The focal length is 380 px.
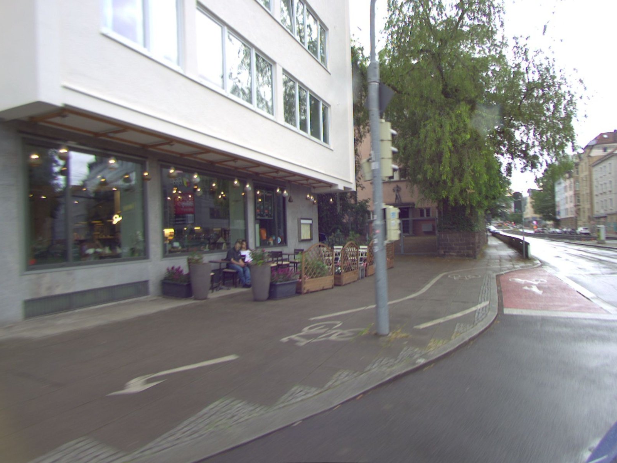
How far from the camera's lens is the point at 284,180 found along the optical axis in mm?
14512

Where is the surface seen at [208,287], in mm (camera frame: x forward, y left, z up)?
(8608, 2198, -1189)

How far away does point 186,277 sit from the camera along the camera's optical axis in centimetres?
877

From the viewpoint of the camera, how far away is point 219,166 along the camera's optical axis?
36.3ft

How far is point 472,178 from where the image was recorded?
16.8 m

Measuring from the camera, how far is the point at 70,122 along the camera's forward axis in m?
6.82

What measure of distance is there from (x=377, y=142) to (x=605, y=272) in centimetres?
1139

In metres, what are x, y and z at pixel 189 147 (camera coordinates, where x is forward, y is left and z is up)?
(8.96, 2.73, 1.85)

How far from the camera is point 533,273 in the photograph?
41.4 ft

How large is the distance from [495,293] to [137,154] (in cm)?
860

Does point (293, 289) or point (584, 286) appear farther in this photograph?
point (584, 286)

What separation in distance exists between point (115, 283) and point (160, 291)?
119 cm

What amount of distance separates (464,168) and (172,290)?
46.9ft

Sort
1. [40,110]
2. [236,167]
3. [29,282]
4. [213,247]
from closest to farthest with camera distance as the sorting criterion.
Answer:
[40,110] → [29,282] → [236,167] → [213,247]

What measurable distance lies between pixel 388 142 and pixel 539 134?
15351mm

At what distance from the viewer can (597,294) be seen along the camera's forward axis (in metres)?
8.52

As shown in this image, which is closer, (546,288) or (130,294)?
(130,294)

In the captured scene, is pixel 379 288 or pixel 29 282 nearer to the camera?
pixel 29 282

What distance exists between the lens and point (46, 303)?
678 cm

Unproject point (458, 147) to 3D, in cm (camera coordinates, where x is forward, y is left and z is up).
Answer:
(1679, -671, 363)

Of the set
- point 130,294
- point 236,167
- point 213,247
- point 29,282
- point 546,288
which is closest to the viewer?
point 29,282

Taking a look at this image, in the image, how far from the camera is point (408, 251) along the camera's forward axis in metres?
23.3

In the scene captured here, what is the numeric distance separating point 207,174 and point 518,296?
820 centimetres
